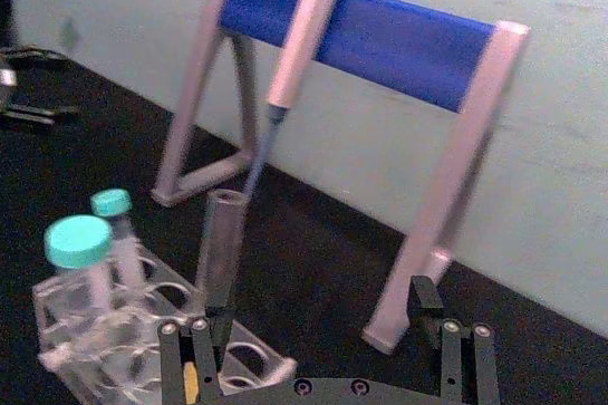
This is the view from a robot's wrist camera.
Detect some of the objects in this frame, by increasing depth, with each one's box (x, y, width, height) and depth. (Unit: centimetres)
- tube with teal cap: [45, 215, 67, 101], 25.1 cm
- tube with teal cap: [90, 189, 55, 102], 29.1 cm

